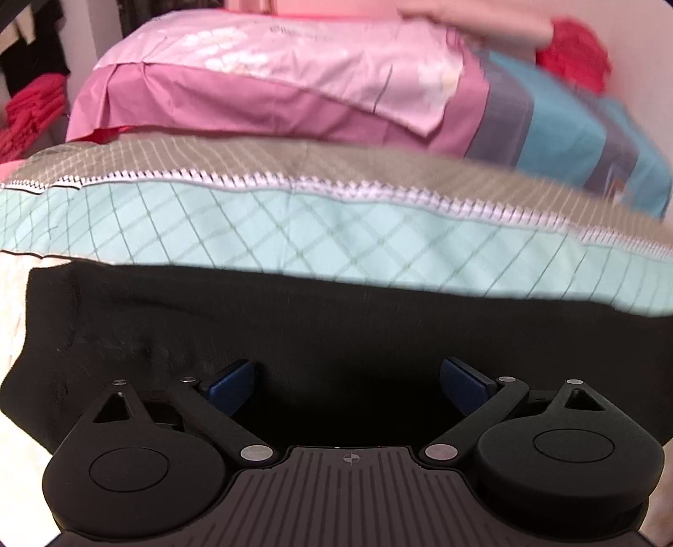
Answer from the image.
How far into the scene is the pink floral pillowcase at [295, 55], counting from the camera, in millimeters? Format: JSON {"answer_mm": 538}
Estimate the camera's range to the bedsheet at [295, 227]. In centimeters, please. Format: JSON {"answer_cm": 21.8}
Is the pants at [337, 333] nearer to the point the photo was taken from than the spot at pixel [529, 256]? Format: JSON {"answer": true}
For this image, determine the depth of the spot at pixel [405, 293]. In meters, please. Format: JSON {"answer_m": 0.197}
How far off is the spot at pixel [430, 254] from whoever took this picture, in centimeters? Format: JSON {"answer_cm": 21.8}
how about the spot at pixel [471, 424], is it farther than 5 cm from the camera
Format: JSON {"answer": true}
